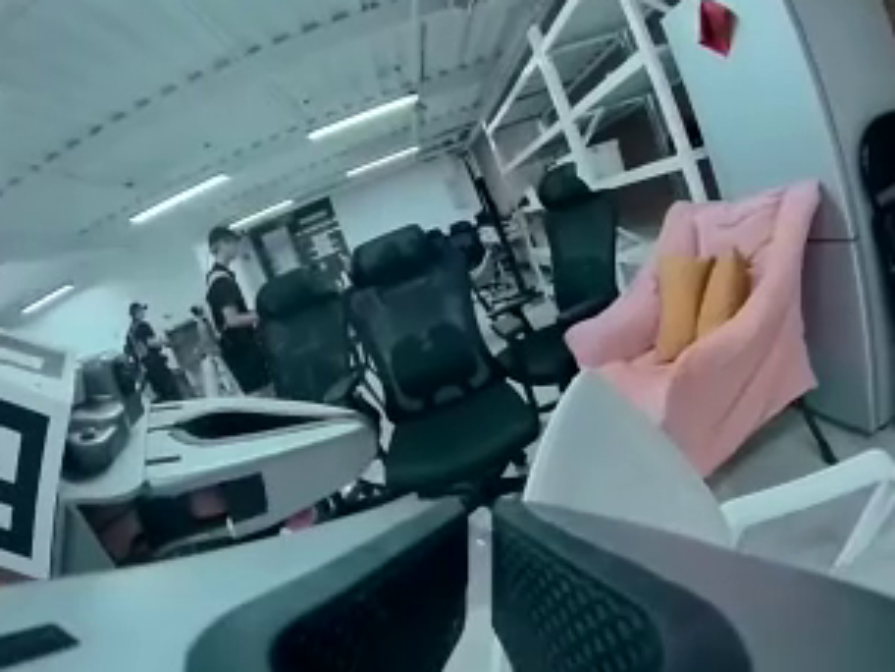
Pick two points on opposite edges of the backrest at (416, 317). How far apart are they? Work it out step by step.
Actual span ~ 44.6 cm
Edge pixels: (362, 339), (469, 297)
Span in pixels = sqrt((469 - 362)**2 + (339 - 297)**2) = 115 px
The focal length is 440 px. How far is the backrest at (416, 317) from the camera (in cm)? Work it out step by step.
Distance = focal length * actual span / span in pixels = 440 * 44.6 / 115 = 170.6 cm
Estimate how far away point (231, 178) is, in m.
4.130
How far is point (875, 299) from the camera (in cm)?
103.3
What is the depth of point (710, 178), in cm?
159.0
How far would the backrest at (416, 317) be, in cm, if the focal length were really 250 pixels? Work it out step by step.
Distance = focal length * actual span / span in pixels = 250 * 44.6 / 115 = 97.0 cm
